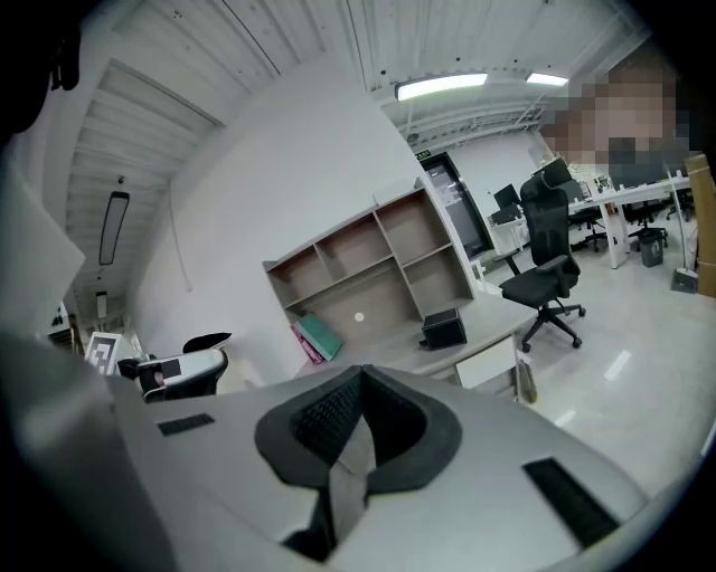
<question>Which one's further back, the point at (443, 400) or the point at (233, 149)?</question>
<answer>That's the point at (233, 149).</answer>
<question>Which one's further back, the point at (233, 284) or the point at (291, 178)?</question>
<answer>That's the point at (233, 284).</answer>
<question>Which one's further back, the point at (233, 260) or the point at (388, 219)?</question>
<answer>That's the point at (233, 260).</answer>
<question>Length of the straight line joining the point at (443, 400) and the point at (299, 292) in millimetres? Roughly is fine.</question>
<answer>About 956 mm.</answer>
<question>From where this photo was taken, how far away is the point at (299, 292) in millimetres? Roughly is fine.</question>
<answer>About 931 mm from the camera.</answer>
